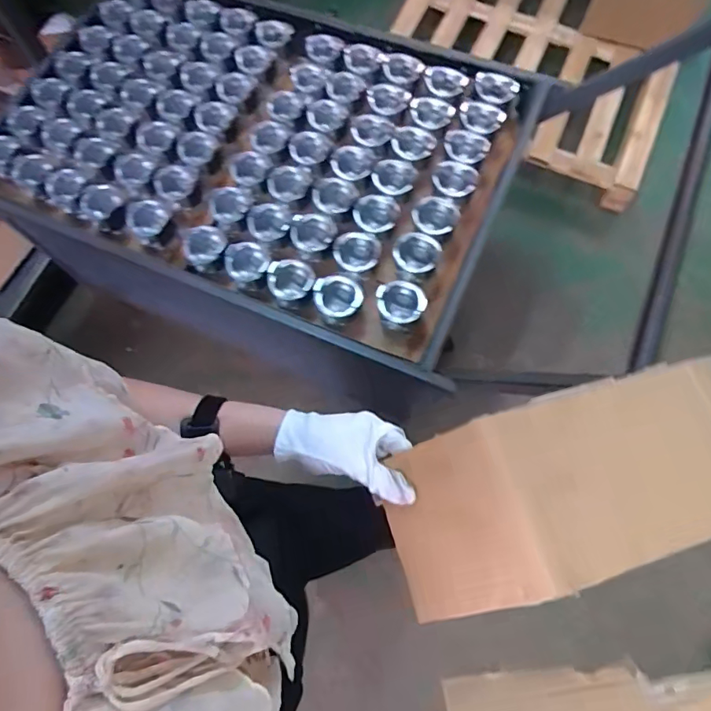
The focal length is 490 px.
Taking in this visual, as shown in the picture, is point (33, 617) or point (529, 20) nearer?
point (33, 617)

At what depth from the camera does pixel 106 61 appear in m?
1.091

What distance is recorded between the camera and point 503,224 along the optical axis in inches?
73.37

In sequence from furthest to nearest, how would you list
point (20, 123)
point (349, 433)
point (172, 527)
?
point (20, 123), point (349, 433), point (172, 527)

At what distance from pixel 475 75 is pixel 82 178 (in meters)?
0.850

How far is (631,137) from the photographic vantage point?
1.649 metres

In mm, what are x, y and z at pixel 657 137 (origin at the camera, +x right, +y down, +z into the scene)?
(972, -703, 1579)

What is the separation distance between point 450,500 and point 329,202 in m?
0.734

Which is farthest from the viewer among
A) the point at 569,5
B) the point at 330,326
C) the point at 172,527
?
the point at 569,5

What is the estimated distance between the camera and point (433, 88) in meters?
1.093

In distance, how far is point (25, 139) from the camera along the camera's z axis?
1009 millimetres

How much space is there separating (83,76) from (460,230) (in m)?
0.888

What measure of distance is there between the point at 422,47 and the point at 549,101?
316 millimetres

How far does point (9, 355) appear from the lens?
0.236 m

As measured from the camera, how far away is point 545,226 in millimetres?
1806

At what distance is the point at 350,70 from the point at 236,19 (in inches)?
12.03

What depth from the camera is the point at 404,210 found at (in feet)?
3.178

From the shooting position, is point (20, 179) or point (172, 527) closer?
point (172, 527)

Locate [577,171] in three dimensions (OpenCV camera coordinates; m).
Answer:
(0.755, -0.627, 1.666)

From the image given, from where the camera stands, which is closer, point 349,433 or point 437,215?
point 349,433

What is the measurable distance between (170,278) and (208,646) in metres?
0.812

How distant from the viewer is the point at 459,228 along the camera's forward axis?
3.433 feet

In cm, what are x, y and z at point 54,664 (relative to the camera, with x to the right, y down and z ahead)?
(-12.7, 13.0, 20.7)
